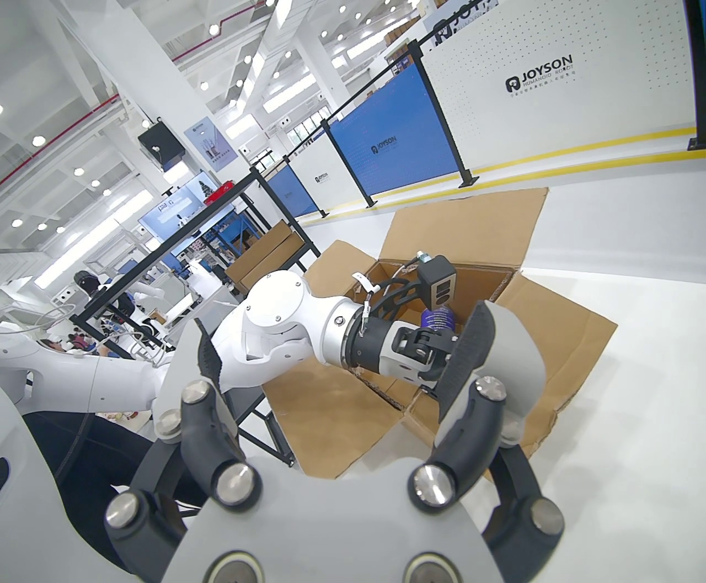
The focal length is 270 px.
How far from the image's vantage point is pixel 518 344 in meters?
0.081

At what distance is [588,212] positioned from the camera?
4.526ft

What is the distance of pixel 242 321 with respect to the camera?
1.053 feet

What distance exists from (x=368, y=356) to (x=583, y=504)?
0.957 ft

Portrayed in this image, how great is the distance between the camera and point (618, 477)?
266 millimetres

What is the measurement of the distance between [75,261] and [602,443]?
6.069m

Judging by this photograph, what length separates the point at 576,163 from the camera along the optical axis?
5.496ft

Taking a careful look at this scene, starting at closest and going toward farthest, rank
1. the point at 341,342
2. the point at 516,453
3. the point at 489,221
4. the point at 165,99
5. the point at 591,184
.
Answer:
the point at 516,453
the point at 341,342
the point at 489,221
the point at 591,184
the point at 165,99

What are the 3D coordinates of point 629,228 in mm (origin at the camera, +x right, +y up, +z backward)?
(1329, 292, -1165)

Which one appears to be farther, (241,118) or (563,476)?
(241,118)

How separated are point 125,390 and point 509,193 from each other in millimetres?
647

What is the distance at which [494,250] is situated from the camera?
0.383 meters

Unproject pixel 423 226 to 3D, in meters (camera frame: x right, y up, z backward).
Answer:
(0.149, 0.122, -0.522)

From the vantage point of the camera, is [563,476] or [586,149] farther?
[586,149]

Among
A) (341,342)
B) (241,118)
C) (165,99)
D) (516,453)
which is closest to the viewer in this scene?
(516,453)

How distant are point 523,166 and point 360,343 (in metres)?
2.445

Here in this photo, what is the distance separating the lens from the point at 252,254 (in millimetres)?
997

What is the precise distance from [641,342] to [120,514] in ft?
1.756

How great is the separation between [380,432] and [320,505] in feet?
0.869

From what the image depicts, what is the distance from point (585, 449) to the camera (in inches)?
11.91

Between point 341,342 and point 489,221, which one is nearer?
point 341,342

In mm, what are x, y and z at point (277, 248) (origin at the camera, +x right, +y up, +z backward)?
(-271, 154, -1032)

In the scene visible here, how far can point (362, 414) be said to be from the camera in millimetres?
319
